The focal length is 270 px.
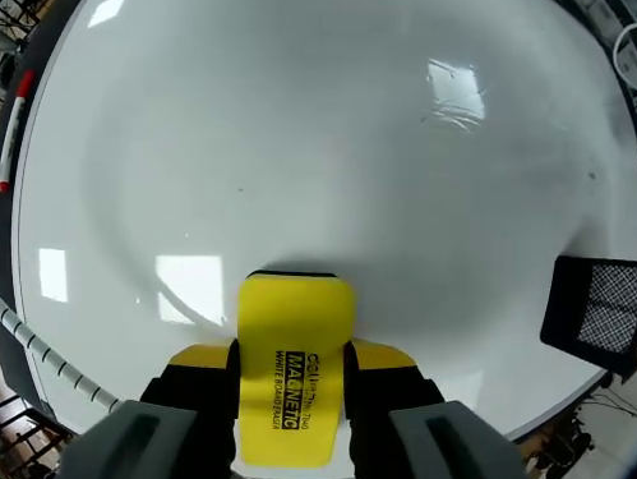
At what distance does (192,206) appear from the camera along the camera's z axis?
136 mm

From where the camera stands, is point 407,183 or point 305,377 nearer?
point 305,377

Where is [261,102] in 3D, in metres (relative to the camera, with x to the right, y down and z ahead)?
(-0.032, -0.078, 0.138)

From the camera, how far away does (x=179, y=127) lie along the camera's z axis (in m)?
0.135

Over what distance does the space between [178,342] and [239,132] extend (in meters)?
0.128

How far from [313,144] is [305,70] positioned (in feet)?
0.165

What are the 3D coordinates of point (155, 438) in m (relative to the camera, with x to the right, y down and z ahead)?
(-0.035, 0.046, 0.039)

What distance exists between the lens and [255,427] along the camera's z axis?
0.095 meters

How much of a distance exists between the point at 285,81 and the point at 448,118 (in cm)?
10.5

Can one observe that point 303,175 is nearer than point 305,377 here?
No

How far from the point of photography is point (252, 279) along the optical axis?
0.104 metres

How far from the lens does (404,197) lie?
144 mm

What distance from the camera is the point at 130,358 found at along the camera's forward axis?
0.132 meters

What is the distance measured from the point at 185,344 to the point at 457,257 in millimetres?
168

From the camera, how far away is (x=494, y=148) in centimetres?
14.9

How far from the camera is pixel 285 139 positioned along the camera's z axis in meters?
0.139

